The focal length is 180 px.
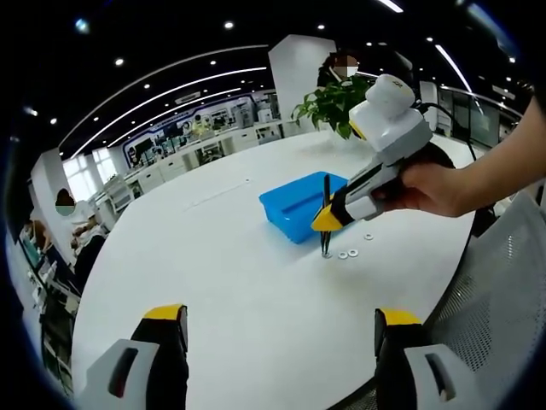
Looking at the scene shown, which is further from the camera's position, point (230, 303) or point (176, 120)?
point (176, 120)

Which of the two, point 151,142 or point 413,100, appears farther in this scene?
point 151,142

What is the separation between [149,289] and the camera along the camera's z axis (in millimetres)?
259

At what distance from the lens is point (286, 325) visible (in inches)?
7.35

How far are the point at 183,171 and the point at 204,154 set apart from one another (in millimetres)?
2481

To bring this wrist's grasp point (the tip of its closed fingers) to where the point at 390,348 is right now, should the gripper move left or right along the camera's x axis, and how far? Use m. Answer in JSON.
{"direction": "right", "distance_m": 0.046}

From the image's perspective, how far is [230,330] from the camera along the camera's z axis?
190 millimetres

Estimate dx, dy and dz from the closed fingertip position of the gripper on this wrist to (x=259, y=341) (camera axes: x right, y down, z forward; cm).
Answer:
(-3.0, 8.3, 5.9)

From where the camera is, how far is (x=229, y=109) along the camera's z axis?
4.56 m

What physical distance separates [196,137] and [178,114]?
99.6cm

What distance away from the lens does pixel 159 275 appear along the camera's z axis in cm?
28.8

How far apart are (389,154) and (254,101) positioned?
5.88m

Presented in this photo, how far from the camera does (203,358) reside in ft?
0.51

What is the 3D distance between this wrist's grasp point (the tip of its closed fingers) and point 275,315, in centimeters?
10.5

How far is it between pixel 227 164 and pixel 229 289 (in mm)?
746

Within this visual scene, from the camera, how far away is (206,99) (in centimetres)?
410.9

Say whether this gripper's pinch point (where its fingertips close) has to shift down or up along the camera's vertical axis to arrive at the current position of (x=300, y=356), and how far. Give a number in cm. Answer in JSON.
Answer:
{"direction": "down", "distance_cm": 8.8}

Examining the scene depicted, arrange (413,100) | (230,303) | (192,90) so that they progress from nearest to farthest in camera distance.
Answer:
(413,100) → (230,303) → (192,90)

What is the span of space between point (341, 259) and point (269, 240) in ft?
0.43

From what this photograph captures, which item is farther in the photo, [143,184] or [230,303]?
[143,184]

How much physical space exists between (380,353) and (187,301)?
0.27 meters

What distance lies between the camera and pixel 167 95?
339.0 cm

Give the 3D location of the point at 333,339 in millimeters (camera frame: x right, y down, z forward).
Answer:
(56, 132, 161)

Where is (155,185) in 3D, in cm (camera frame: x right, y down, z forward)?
(-187.6, -51.1, 213.3)

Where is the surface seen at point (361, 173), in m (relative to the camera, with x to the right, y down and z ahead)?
(0.100, -0.059, 0.207)

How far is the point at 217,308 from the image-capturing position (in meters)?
0.22

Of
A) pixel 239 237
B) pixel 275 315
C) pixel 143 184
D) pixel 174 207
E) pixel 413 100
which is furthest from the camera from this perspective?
pixel 143 184
